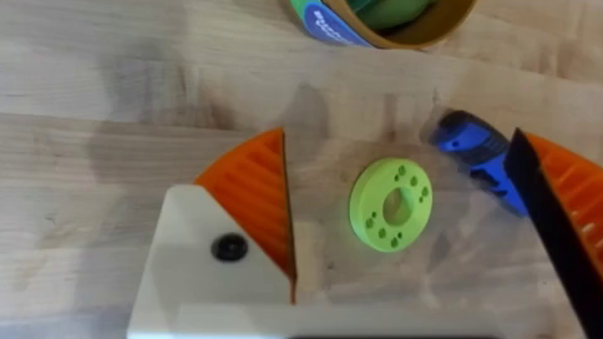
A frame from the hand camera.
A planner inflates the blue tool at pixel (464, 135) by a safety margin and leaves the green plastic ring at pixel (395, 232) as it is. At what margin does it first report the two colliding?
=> 3.7 centimetres
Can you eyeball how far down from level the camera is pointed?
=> 61°
